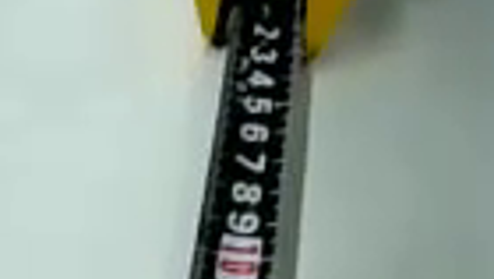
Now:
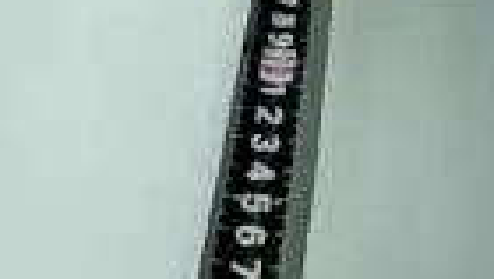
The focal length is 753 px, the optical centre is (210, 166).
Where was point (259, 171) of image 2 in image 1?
[250, 175]
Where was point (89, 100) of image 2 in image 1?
[80, 106]
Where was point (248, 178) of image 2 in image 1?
[240, 183]
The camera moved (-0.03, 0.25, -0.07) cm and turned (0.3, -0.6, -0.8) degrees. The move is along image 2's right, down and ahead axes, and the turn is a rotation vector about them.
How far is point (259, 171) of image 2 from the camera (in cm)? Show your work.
In image 1: (250, 175)
Lens distortion: small
With the camera's turn undone = (250, 175) rotated by (-0.3, 0.6, 0.8) degrees = (258, 180)
Disparity in y = 180 - 171 = 9 px, too small to triangulate
Depth by eye ≈ 21.3 cm
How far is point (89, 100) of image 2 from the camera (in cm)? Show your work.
In image 1: (80, 106)
Lens distortion: small
With the camera's turn undone = (80, 106) rotated by (-0.3, 0.6, 0.8) degrees = (89, 108)
Disparity in y = 108 - 100 = 8 px, too small to triangulate
Depth by eye ≈ 23.2 cm
